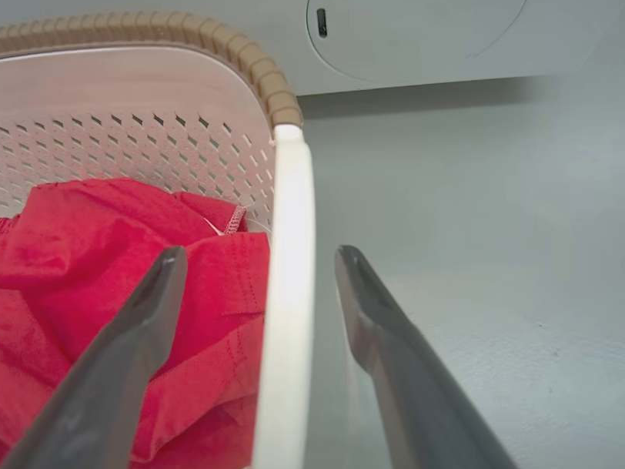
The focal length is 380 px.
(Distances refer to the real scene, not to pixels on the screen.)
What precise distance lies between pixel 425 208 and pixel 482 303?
0.070 meters

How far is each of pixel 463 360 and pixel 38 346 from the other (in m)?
0.217

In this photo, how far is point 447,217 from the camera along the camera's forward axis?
0.260m

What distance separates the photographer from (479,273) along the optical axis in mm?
243

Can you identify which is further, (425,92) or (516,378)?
(425,92)

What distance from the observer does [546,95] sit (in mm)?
283

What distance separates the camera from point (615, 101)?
27.3 centimetres

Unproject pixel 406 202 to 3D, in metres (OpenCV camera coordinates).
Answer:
(0.063, -0.022, 0.267)

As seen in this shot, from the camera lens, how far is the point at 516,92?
28.7 cm

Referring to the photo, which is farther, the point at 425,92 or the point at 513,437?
the point at 425,92

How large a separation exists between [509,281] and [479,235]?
0.033 meters

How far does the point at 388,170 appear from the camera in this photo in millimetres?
278

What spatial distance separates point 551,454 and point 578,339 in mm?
64

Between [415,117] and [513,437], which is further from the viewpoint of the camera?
[415,117]

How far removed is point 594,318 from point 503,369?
0.057 m

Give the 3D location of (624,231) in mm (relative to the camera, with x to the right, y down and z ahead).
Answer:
(184, -2, 238)

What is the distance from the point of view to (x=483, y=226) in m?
0.254

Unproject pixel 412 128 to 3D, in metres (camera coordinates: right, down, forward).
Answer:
(0.072, -0.077, 0.288)

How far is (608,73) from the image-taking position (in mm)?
280

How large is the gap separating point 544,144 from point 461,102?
63 mm

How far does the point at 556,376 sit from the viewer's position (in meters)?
0.215
